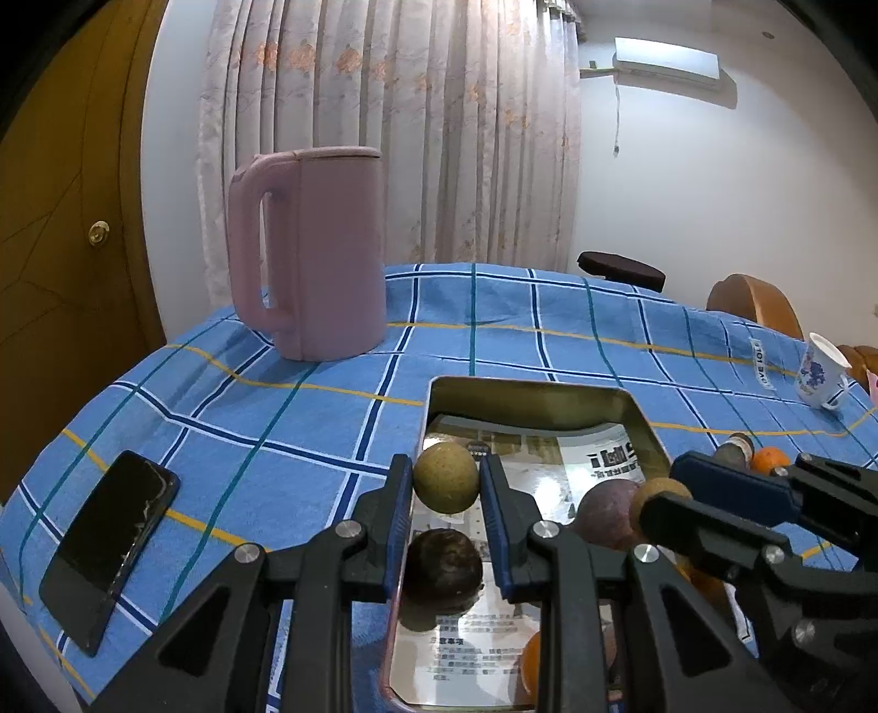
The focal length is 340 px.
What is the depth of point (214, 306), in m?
0.693
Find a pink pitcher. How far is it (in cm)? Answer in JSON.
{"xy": [324, 204], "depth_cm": 26.3}
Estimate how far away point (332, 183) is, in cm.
25.5
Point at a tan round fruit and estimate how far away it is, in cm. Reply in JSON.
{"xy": [446, 474], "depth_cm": 11.2}
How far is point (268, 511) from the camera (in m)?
0.172
